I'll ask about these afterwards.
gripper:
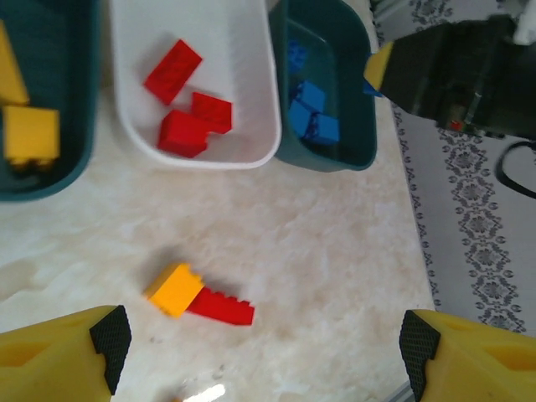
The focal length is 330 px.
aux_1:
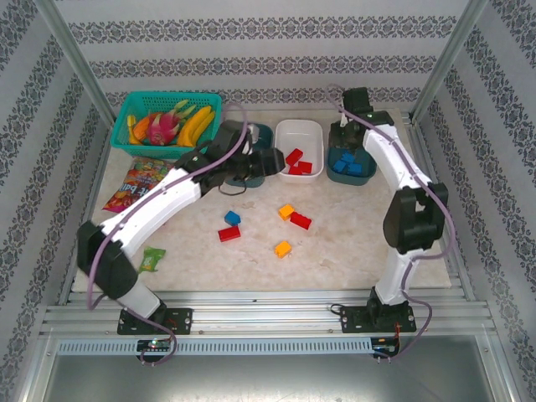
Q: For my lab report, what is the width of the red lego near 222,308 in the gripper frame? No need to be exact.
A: Approximately 25 millimeters
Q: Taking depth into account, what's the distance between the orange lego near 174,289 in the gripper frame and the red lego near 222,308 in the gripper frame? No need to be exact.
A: Approximately 53 millimeters
